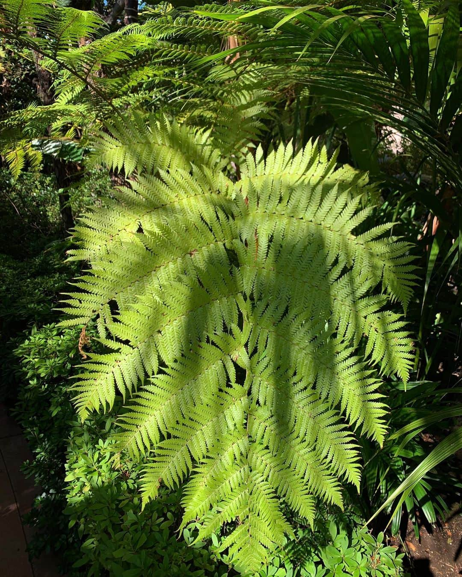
### Tell me the distance from the viewpoint to the fern crown seen at (243, 331). I need it in cm. Just the number.
134

### Distance of pixel (210, 423) from the lens, in cm? Just the number.
127

### Estimate how far from the lens pixel (286, 400) is. I need it in cm. Just the number.
129

### how far is it pixel (210, 423) to the fern crown seen at (243, 331)
I need it in cm. Just the number.
23

### Estimate depth: pixel (156, 391). I need it in cm. Just the number.
126

